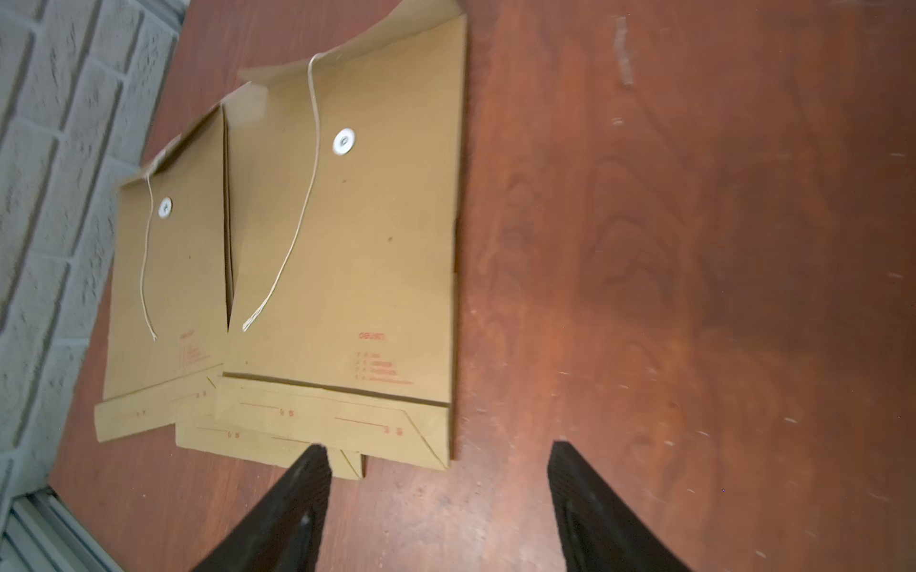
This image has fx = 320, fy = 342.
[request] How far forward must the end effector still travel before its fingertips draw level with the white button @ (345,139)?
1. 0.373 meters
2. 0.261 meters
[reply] 2
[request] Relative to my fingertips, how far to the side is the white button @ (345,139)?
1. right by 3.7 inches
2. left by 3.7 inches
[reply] 2
